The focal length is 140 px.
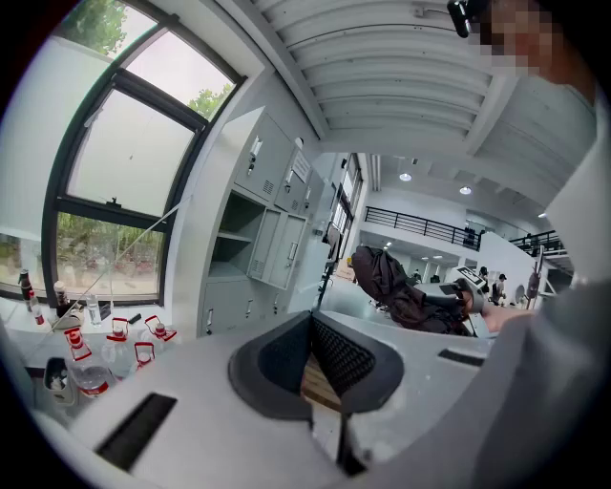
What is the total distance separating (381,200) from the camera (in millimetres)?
5894

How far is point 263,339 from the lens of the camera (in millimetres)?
66

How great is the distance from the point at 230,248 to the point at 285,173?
61.7 cm

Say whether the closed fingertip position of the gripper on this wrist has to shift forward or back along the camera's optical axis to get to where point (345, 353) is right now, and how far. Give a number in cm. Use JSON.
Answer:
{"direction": "back", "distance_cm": 4.2}

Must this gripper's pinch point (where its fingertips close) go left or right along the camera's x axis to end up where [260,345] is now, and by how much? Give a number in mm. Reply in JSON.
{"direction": "left", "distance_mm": 31}

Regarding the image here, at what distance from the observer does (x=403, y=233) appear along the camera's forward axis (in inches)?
214.88

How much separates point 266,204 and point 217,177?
0.300 metres

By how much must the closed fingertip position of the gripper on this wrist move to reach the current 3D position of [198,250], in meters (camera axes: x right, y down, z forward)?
(-0.525, -0.013, 0.479)

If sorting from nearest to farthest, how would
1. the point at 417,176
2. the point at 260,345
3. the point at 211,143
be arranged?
the point at 260,345, the point at 211,143, the point at 417,176

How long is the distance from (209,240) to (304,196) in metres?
0.743

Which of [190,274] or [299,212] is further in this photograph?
[299,212]

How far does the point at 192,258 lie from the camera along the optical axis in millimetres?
610

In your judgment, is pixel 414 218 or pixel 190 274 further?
pixel 414 218

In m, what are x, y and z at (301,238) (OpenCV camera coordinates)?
(-0.032, -0.021, 0.764)

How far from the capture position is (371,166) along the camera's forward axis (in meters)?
4.979

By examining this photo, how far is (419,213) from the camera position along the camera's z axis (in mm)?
5182

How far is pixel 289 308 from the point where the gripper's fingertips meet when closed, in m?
1.376

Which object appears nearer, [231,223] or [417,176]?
[231,223]

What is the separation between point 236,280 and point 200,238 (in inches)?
11.26

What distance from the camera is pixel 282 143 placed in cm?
73.8

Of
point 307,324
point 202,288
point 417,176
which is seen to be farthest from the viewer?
point 417,176

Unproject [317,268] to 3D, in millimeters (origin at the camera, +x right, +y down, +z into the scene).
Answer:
(114, 296, 1573)

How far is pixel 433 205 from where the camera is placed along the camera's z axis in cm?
492.2

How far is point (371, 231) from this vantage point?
19.588 feet

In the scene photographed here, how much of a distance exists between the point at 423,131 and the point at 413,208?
5243mm

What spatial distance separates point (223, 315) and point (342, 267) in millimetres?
4022

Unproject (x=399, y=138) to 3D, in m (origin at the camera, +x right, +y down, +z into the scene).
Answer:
(1.094, -1.236, 1.313)
